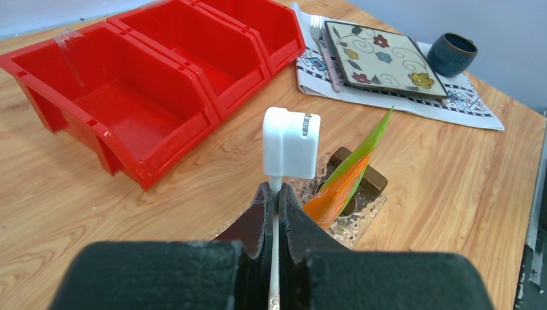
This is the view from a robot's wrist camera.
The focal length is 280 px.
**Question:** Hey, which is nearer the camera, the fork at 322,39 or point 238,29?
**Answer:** point 238,29

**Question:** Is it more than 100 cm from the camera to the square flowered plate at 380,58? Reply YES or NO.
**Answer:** NO.

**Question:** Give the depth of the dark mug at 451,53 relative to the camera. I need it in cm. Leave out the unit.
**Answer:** 56.2

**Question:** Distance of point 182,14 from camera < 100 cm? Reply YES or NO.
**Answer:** YES.

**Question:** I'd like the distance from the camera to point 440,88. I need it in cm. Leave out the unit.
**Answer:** 52.5

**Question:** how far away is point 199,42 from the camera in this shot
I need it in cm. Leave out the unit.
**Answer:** 42.7

